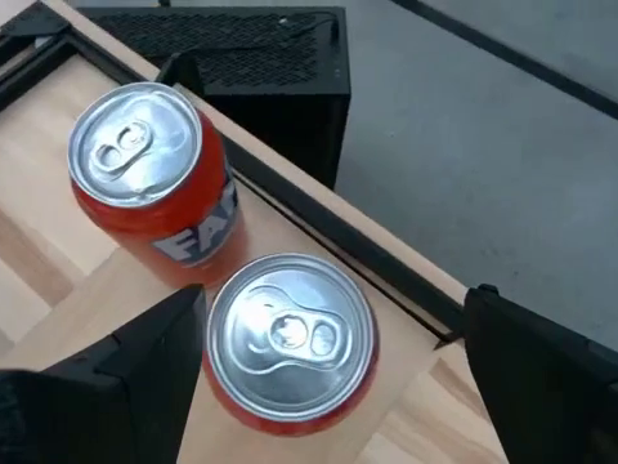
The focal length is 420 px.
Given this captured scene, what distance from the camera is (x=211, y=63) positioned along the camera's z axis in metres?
0.820

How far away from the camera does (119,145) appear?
0.157m

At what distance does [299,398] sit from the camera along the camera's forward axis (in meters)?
0.131

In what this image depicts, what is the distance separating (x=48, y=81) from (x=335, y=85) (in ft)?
1.637

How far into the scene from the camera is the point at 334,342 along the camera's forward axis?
139 mm

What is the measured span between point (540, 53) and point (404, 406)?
1630 millimetres

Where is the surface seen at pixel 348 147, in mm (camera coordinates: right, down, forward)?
(129, -279, 1393)

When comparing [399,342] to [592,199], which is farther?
[592,199]

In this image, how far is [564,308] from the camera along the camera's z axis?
46.88 inches

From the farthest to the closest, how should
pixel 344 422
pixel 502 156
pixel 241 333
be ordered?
pixel 502 156, pixel 344 422, pixel 241 333

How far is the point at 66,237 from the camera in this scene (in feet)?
1.379

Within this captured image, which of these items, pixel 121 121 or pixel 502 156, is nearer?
pixel 121 121

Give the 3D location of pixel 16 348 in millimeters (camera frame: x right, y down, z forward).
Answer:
(-178, 71, 247)

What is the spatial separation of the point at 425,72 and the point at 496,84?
25.3cm

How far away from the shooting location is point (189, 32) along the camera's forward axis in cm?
84.9

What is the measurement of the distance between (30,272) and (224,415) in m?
0.293

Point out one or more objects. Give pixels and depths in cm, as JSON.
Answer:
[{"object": "neighbour can", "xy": [149, 174], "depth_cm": 15.5}, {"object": "red can", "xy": [289, 338], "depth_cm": 13.8}]

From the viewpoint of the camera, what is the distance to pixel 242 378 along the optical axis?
0.132 m
